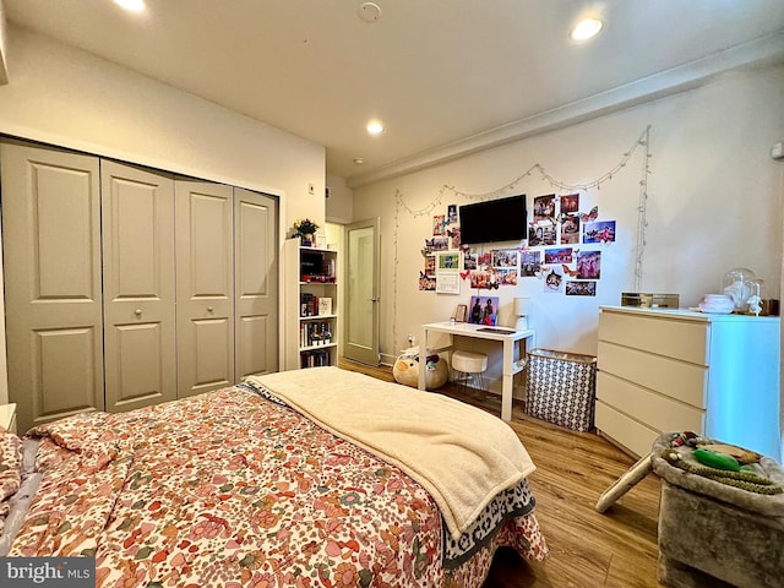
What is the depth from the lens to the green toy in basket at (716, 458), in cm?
129.1
